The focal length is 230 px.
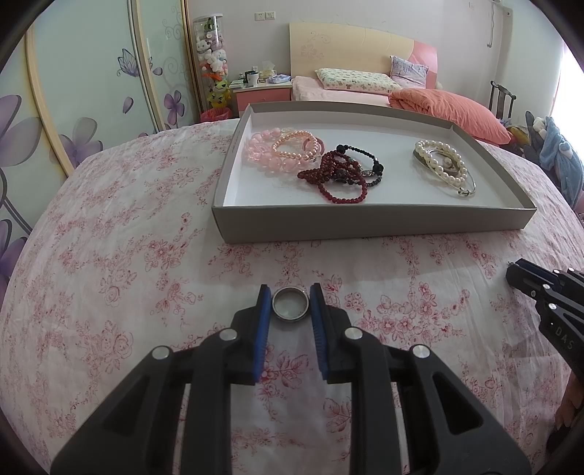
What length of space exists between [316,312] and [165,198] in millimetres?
177

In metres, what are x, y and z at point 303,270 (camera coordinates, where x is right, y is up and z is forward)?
(0.008, -0.020, 0.140)

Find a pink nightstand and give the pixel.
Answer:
(261, 95)

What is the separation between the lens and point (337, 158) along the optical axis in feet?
0.702

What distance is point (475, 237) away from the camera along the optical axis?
153 mm

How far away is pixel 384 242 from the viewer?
0.152 m

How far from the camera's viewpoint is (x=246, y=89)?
1465 mm

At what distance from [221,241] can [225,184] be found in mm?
41

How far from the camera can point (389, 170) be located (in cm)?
20.8

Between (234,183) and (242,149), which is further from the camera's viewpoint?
(242,149)

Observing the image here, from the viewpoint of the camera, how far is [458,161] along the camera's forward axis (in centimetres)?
20.2

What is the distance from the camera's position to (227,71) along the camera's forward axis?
5.133 ft

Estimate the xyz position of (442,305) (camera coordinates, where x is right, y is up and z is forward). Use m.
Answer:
(0.100, -0.044, 0.119)

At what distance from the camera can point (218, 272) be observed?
0.139 meters

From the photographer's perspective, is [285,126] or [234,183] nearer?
[234,183]

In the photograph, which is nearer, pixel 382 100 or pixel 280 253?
pixel 280 253

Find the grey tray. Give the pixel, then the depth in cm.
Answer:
(365, 220), 13.7 cm

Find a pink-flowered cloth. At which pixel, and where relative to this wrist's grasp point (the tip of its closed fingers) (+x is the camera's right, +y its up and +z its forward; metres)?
[110, 256], offset (-0.156, 0.019, 0.017)

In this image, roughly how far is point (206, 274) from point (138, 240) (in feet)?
0.257

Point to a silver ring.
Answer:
(290, 308)

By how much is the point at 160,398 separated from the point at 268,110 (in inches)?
12.03
